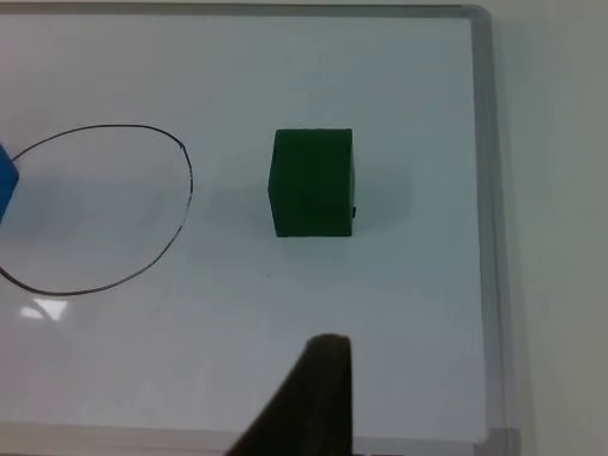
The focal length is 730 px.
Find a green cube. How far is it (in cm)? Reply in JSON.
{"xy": [313, 183], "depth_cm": 43.8}
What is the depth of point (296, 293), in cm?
44.6
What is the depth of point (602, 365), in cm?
41.2
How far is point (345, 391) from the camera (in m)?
0.101
